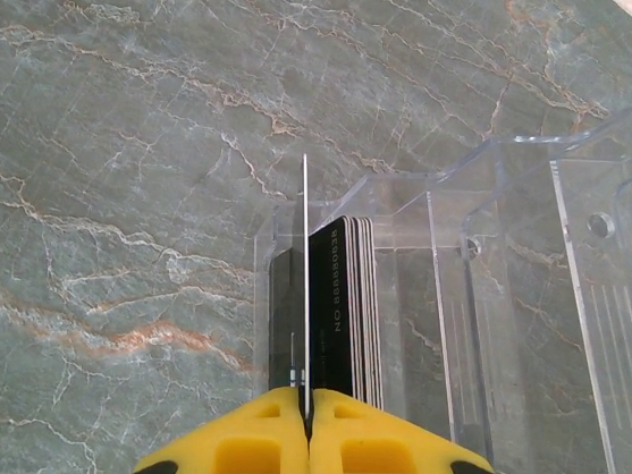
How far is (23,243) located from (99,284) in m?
0.031

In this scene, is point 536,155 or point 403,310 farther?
point 536,155

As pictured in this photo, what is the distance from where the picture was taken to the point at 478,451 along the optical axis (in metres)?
0.156

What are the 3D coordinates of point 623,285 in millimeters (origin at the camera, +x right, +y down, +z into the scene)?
(128, 20, 184)

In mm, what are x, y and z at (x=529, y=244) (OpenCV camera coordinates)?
(88, 3, 182)

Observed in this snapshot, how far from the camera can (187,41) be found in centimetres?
18.9

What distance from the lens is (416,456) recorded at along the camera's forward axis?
6.6 cm

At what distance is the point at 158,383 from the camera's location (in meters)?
0.147

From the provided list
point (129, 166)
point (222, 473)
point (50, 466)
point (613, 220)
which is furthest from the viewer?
point (613, 220)

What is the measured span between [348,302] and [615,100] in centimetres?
18.7

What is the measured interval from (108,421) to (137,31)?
15.4cm

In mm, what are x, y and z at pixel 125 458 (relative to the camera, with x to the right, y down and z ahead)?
(-61, 71, 139)

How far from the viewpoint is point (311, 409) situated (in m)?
0.078

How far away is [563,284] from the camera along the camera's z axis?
179 mm

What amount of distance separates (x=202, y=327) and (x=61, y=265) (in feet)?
0.178

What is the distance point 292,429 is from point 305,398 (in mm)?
10

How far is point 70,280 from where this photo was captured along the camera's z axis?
15.3 cm

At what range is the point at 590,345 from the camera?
0.575ft

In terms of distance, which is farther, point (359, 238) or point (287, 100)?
point (287, 100)

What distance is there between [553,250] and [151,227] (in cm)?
16.0

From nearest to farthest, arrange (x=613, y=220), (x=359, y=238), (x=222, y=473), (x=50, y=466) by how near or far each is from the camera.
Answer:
(x=222, y=473)
(x=359, y=238)
(x=50, y=466)
(x=613, y=220)

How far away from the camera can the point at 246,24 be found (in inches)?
7.69
